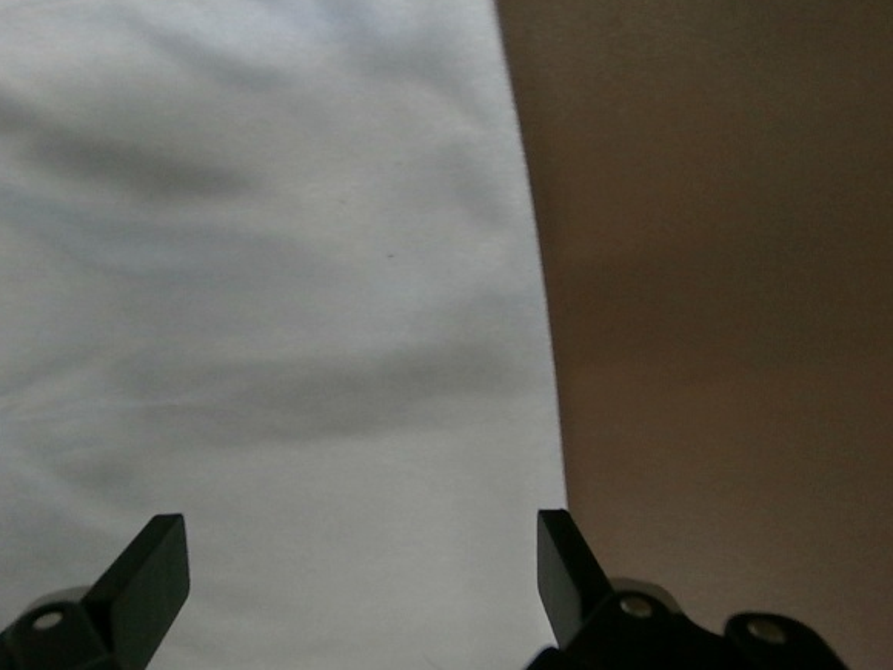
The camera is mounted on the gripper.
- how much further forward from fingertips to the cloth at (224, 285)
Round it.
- 6cm
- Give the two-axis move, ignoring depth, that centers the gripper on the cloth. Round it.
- left: 5cm / up: 6cm
